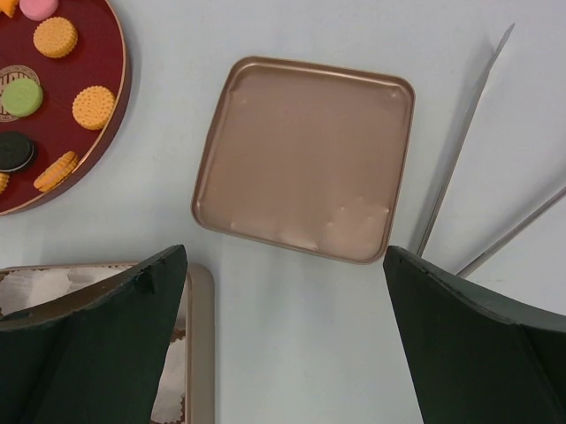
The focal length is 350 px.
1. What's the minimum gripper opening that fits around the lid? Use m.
approximately 0.193m
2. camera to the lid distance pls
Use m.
approximately 0.332m
